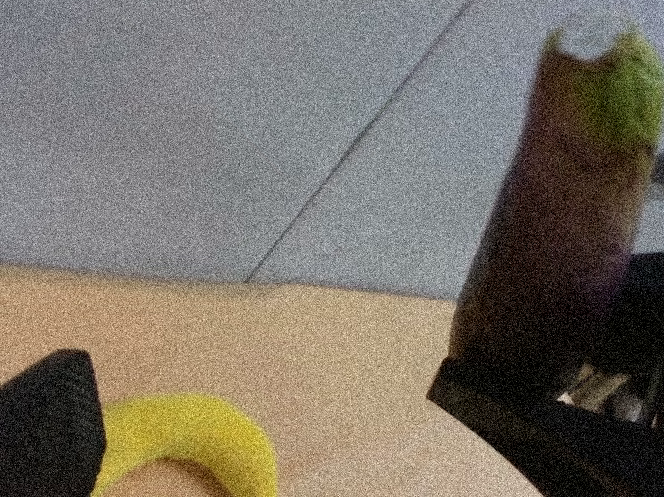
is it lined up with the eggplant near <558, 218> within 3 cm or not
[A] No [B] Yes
[A]
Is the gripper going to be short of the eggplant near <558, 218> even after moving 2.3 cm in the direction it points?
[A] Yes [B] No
[A]
